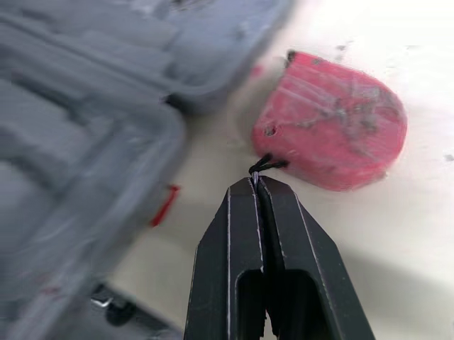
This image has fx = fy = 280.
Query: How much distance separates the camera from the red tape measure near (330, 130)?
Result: Depth: 0.102 m.
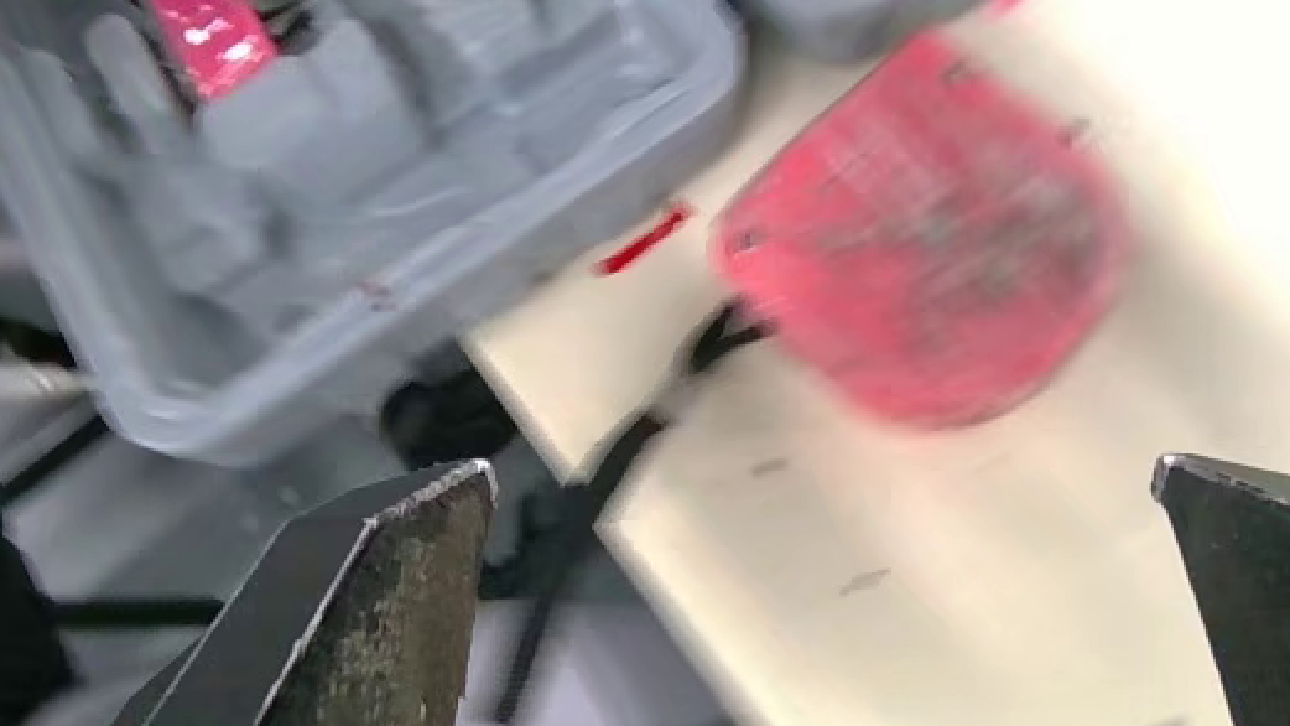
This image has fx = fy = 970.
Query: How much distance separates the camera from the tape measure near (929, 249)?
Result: Depth: 0.155 m.
